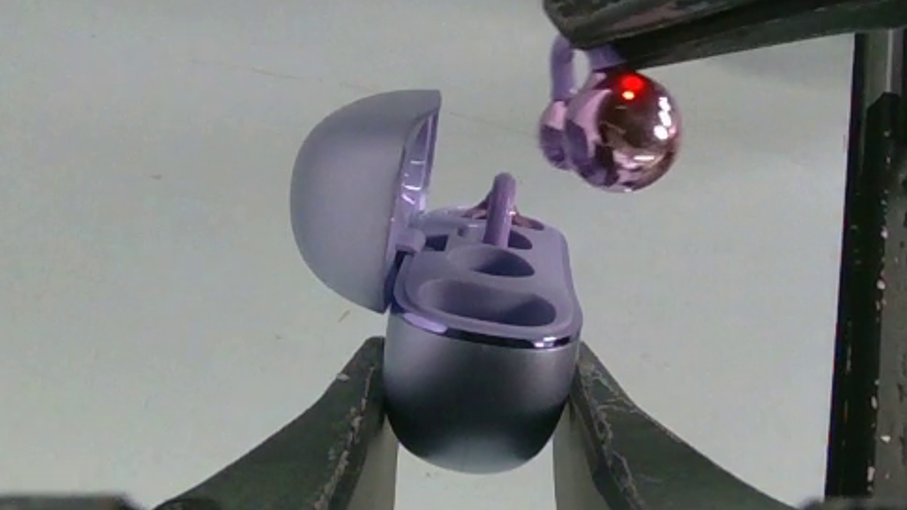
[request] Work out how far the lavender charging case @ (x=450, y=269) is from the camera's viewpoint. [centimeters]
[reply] about 11.4 cm
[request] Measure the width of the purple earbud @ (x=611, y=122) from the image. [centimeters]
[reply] about 2.1 cm
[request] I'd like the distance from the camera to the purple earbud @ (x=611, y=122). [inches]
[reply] about 4.7 in
